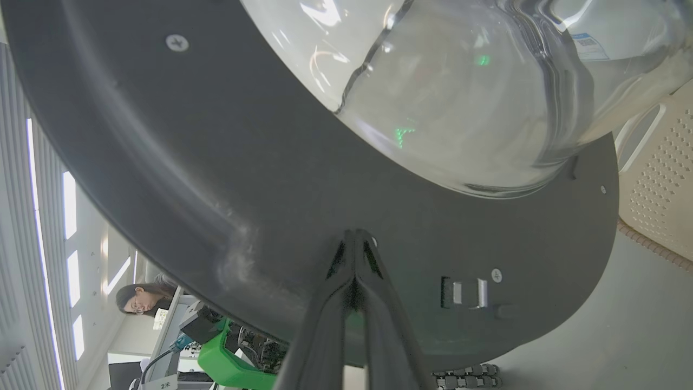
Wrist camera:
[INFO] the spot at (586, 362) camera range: 421 mm
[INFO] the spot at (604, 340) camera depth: 409 mm
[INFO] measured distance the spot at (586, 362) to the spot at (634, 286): 145 mm
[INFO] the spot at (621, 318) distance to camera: 398 mm
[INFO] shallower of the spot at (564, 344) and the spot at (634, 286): The spot at (634, 286)
